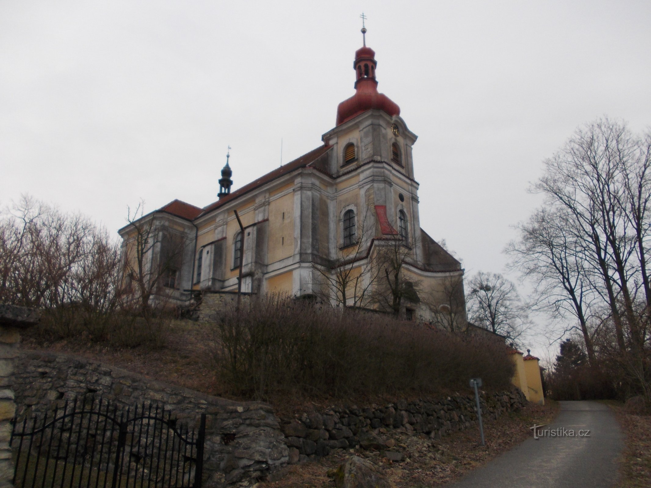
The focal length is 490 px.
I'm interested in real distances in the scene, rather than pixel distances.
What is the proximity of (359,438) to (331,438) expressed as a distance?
3.07ft

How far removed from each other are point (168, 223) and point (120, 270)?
21118 millimetres

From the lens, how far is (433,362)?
14.4 metres

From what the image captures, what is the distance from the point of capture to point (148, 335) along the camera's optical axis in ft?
41.4

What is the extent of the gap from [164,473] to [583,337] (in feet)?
70.7

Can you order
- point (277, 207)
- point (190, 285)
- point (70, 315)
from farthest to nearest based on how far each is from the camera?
point (190, 285)
point (277, 207)
point (70, 315)

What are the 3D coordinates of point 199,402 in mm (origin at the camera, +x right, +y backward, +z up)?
(-2268, -8789, -2854)

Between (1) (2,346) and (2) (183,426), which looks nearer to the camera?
(1) (2,346)

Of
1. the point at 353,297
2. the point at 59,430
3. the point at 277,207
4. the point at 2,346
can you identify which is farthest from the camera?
the point at 277,207

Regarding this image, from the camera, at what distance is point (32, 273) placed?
1375cm

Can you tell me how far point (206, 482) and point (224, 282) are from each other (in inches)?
916

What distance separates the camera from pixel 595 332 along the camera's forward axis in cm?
1878

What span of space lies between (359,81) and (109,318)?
2443cm

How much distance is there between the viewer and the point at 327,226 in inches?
1120

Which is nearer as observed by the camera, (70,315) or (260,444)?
(260,444)

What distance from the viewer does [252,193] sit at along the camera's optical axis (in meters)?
31.0

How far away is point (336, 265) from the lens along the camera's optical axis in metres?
25.8

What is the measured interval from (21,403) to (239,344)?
16.4ft

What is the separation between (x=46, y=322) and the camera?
12648 mm

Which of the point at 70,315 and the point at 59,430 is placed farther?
the point at 70,315

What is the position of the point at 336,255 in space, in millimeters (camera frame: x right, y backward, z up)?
(611, -27875, -637)

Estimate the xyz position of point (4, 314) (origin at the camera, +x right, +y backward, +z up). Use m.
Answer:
(-3.14, -4.77, -0.70)

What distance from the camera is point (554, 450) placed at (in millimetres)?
12156
